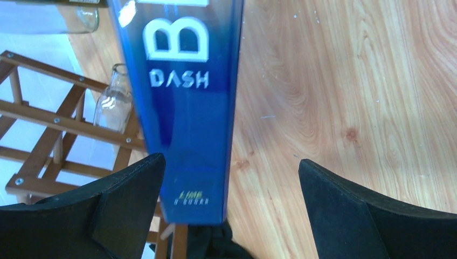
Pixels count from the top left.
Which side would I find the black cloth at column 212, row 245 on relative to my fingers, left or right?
Left.
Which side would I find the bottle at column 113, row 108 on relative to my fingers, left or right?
Left.
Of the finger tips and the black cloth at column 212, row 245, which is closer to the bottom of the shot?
The black cloth at column 212, row 245.
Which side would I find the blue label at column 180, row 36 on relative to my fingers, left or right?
Left.
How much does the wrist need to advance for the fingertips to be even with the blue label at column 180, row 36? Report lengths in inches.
Approx. 1.1 inches.
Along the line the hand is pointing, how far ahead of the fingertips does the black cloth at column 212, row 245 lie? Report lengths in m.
Approx. 0.040 metres.
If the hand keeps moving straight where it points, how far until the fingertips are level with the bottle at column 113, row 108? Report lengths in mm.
Approx. 199 millimetres.
